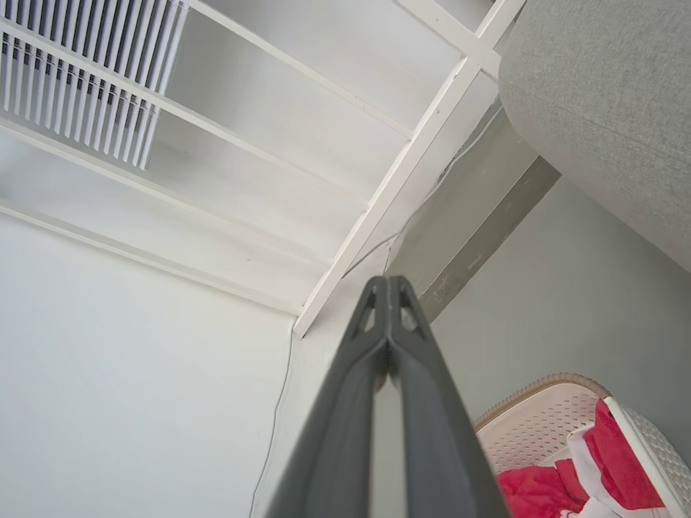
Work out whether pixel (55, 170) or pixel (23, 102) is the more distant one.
pixel (55, 170)

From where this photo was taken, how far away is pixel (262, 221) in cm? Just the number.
107.7

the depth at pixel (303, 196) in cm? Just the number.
109.1

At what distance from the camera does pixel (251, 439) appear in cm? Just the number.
100.0

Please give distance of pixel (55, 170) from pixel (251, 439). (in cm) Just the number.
85.6

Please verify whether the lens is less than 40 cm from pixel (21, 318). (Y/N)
N

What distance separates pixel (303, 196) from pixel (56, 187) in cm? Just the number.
60.9

